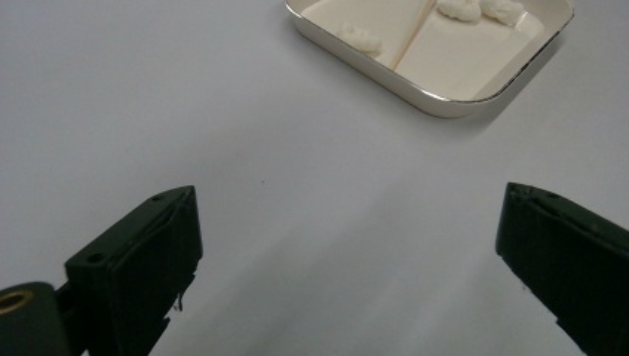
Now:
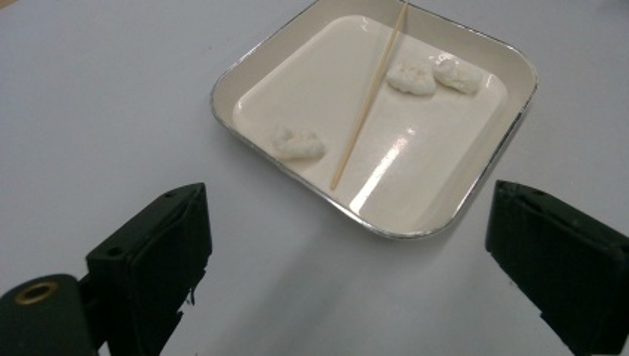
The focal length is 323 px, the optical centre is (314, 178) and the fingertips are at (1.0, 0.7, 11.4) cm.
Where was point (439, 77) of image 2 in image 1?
[485, 7]
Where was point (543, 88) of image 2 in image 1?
[580, 18]
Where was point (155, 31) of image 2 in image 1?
out of view
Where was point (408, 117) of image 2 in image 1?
[455, 36]
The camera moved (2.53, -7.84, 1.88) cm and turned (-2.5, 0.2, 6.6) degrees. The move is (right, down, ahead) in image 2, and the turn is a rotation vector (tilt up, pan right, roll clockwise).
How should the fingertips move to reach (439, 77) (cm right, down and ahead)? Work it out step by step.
In image 1: (485, 7)
Lens distortion: small
Corrected for the turn = (485, 7) rotated by (2.5, -0.2, -6.6) degrees = (466, -30)
Shift in y = -30 - 77 = -107 px
Pixels from centre = -30 - 178 = -208 px
Depth = (focal length * move down - pixels from centre * move ahead) / shift = (323 * (-7.84) - (-208) * 1.88) / (-107) = (-2532.32 - (-391.04)) / (-107) = -2141.28 / (-107) = 20.0 cm
Right of the camera = (x - centre x) * depth / focal length = (439 - 314) * 20.0 / 323 = 7.7 cm
Down from the camera = (y - centre y) * depth / focal length = (77 - 178) * 20.0 / 323 = -6.3 cm
From the fingertips = (right, down, depth) - fingertips = (7.7, -6.3, 20.0) - (1.0, 0.7, 11.4) = (6.7, -7.0, 8.6) cm
Between the fingers? no
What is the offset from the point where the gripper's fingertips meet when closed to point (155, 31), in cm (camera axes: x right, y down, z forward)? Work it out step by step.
In image 1: out of view, so can't triangulate
Estimated depth ~ 24.2 cm
Right of the camera ~ -12.1 cm
Down from the camera ~ -11.1 cm
From the fingertips = (right, down, depth) - fingertips = (-12.1, -11.1, 24.2) - (1.0, 0.7, 11.4) = (-13.1, -11.8, 12.8) cm
Between the fingers? no
